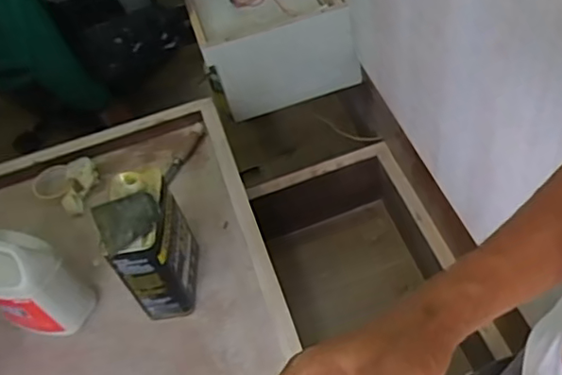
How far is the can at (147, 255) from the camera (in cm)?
103.4
